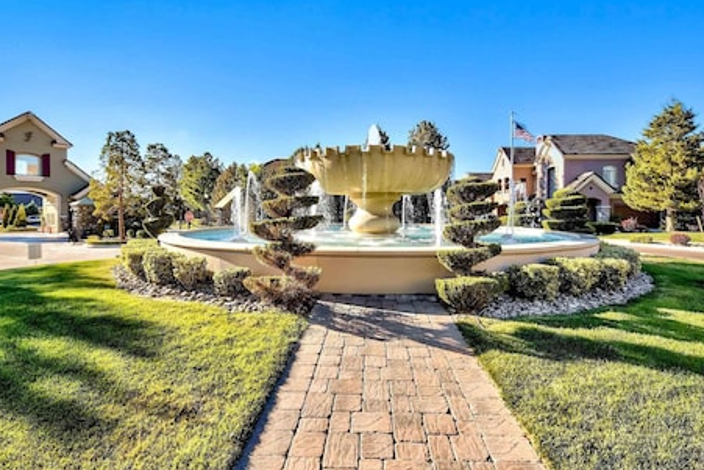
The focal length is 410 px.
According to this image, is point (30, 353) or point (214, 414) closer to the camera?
point (214, 414)

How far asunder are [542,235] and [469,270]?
9.20 meters

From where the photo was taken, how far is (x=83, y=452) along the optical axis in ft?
11.9

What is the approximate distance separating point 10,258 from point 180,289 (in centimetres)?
1282

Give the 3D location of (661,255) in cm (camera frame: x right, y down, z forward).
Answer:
(1225, 78, 1596)

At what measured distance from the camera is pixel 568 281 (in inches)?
317

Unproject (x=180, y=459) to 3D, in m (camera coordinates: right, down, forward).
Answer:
(-1.41, 1.84, 3.52)

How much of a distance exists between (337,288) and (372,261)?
90cm

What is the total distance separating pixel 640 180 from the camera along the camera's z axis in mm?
29082

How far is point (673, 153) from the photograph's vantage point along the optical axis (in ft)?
89.8

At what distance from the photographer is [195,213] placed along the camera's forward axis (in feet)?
149

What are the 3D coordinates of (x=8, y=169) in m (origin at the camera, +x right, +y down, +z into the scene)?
(-24.36, -4.72, 29.51)

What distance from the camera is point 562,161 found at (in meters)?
35.0

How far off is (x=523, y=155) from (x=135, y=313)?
4236 cm

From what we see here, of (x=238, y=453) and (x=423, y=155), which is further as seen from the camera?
(x=423, y=155)

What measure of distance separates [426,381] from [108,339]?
460 cm

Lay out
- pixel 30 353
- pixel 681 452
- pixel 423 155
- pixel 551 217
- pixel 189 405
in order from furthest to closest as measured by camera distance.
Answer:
pixel 551 217
pixel 423 155
pixel 30 353
pixel 189 405
pixel 681 452

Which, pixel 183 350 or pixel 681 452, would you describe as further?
pixel 183 350

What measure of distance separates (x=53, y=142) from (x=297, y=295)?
3303 cm

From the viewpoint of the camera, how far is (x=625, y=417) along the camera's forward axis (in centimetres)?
398

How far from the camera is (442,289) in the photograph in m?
7.13

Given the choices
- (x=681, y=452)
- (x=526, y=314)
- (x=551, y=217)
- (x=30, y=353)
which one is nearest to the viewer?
(x=681, y=452)

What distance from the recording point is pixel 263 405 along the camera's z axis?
438 centimetres
